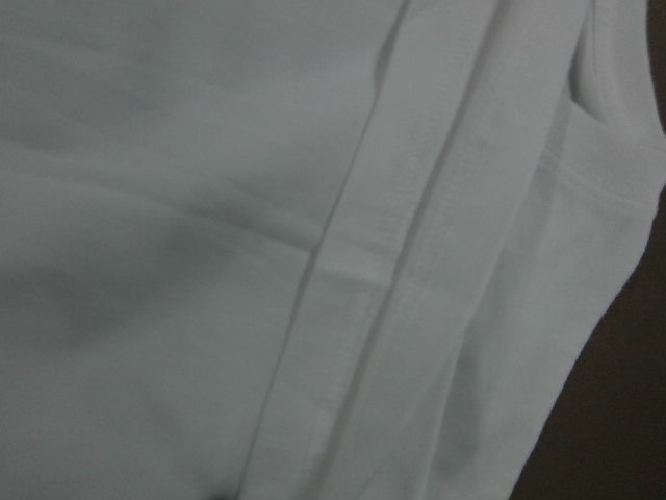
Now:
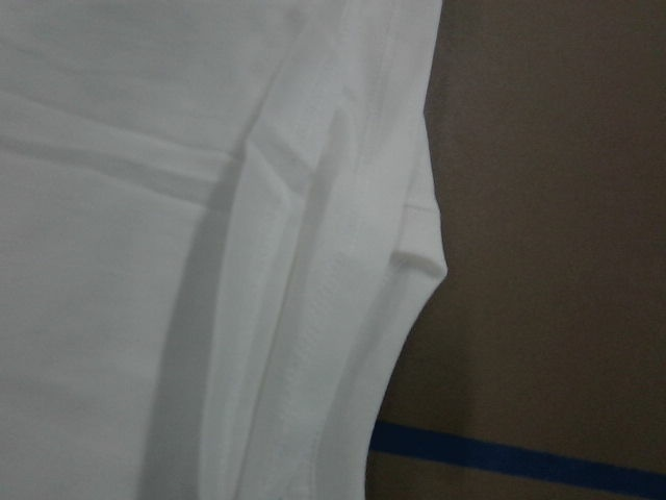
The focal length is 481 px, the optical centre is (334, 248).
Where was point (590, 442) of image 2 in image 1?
out of view
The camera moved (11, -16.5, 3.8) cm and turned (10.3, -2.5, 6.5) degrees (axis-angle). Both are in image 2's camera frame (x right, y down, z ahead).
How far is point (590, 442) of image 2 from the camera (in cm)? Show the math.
Same point in image 1: out of view, so can't triangulate
Depth by eye ≈ 18.3 cm
